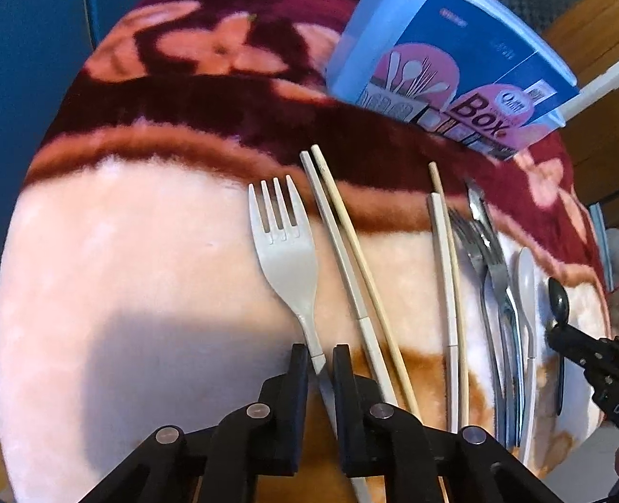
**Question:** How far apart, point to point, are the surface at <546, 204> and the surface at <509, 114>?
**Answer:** It's about 12.8 cm.

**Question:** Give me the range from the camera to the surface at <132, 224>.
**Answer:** Roughly 12.0 cm from the viewpoint.

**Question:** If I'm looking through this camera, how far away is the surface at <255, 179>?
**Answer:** That's 14.2 cm.

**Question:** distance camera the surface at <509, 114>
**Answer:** Looks like 15.8 cm.

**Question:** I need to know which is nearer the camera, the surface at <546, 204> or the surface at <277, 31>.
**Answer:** Going with the surface at <277, 31>.

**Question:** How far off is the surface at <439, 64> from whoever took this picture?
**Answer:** 13.5 cm from the camera.

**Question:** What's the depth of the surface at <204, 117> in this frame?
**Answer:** The surface at <204, 117> sits about 14.7 cm away.

